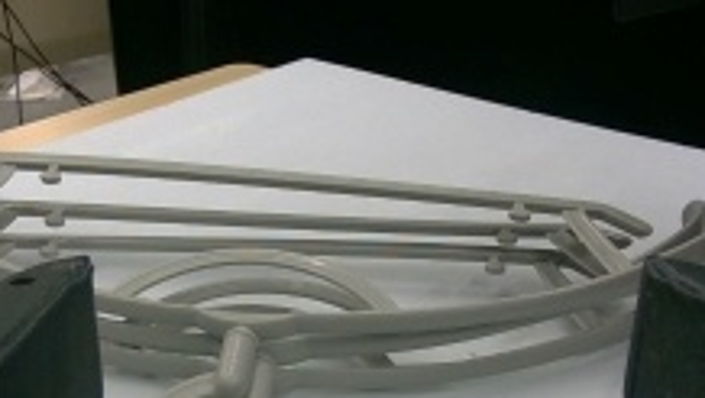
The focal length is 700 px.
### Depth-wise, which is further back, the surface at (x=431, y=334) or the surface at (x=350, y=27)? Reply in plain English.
The surface at (x=350, y=27) is deeper.

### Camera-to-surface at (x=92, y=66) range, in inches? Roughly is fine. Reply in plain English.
Maybe 73 inches.

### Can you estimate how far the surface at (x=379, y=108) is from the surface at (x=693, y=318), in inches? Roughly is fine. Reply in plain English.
Somewhere around 21 inches.

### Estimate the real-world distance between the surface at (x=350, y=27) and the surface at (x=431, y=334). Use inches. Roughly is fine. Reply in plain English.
roughly 38 inches

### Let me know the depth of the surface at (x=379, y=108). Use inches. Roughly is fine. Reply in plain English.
Depth: 24 inches.

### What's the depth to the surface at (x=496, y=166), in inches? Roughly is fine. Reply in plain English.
Roughly 20 inches.

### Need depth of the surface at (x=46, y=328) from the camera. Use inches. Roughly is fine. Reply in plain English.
Roughly 3 inches.

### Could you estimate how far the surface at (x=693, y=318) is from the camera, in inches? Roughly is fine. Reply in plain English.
It's 3 inches away.

